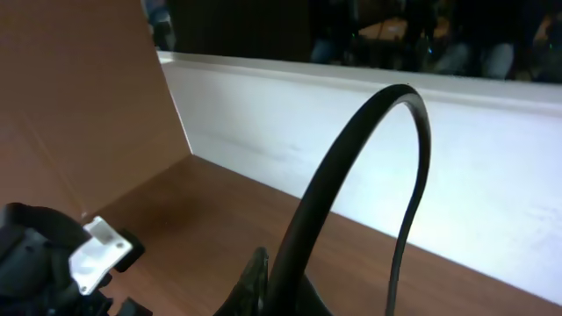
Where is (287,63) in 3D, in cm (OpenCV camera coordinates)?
(2.2, -23.4, 71.0)

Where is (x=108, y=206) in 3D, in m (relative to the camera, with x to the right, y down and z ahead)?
(-0.559, 0.161, 0.931)

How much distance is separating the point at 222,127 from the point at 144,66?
0.327 metres

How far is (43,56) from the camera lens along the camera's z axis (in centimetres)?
72.5

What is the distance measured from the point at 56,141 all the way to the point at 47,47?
0.812 ft

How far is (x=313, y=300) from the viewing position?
0.061m

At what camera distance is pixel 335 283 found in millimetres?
621

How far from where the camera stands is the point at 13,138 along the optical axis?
0.713 m

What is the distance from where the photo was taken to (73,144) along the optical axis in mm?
820

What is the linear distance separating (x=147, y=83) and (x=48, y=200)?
455mm

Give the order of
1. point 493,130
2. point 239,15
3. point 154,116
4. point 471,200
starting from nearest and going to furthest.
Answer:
point 493,130 < point 471,200 < point 154,116 < point 239,15

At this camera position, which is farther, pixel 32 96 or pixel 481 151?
pixel 32 96

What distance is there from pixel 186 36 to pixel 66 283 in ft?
3.184

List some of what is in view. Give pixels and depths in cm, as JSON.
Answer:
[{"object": "white wall", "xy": [492, 184], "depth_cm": 50.1}]

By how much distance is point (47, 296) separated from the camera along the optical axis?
0.264 meters

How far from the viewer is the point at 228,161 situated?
3.349 feet

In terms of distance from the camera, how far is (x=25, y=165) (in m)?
0.745

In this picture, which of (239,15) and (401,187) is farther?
(239,15)
